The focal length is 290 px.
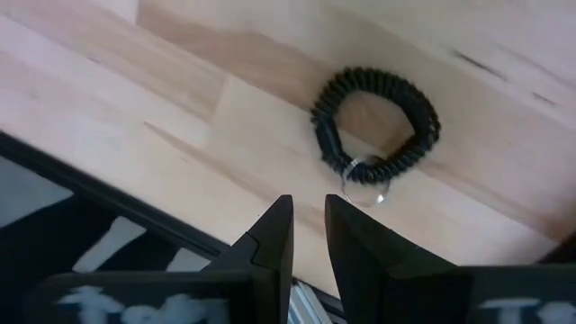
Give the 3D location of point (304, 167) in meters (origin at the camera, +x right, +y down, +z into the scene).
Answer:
(0.009, 0.004, 0.144)

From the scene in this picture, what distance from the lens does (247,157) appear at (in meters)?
0.15

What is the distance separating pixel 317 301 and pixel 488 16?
162 millimetres

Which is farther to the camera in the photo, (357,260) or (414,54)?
(414,54)

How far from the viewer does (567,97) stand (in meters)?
0.11

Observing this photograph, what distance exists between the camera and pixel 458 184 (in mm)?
131

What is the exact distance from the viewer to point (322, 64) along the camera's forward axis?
12.0cm

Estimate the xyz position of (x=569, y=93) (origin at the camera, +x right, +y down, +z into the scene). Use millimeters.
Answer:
(104, -24, 106)

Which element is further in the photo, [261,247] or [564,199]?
[564,199]

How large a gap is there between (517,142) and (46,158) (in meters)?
0.25

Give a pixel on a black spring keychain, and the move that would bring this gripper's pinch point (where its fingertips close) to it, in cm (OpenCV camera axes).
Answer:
(373,126), offset (2.6, -3.3, 1.5)

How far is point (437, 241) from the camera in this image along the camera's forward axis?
14.7 cm

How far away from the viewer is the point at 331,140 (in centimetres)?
12.6

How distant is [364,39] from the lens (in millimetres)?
113

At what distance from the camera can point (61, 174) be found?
0.18 m

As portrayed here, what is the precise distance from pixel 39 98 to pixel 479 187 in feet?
0.75

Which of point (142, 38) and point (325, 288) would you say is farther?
point (325, 288)
